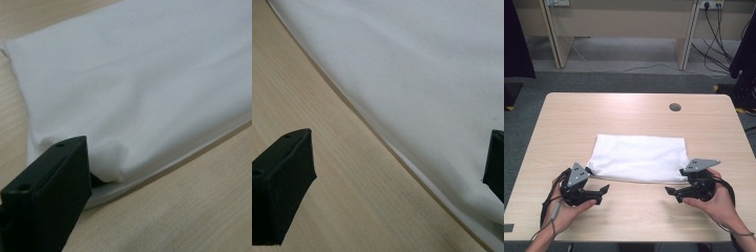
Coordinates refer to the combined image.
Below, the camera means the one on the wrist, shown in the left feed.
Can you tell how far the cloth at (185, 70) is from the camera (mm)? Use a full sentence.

Looking through the camera, the cloth at (185, 70) is about 203 mm away.

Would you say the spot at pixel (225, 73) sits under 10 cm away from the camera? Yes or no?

no

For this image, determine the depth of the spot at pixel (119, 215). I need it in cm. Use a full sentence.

From where the picture was taken, the spot at pixel (119, 215) is about 14.2 cm away.

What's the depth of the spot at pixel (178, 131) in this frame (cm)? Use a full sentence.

The spot at pixel (178, 131) is at a depth of 16.9 cm.

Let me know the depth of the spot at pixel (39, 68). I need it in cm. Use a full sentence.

The camera sees the spot at pixel (39, 68) at a depth of 22.2 cm.

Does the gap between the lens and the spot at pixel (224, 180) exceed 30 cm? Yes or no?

no

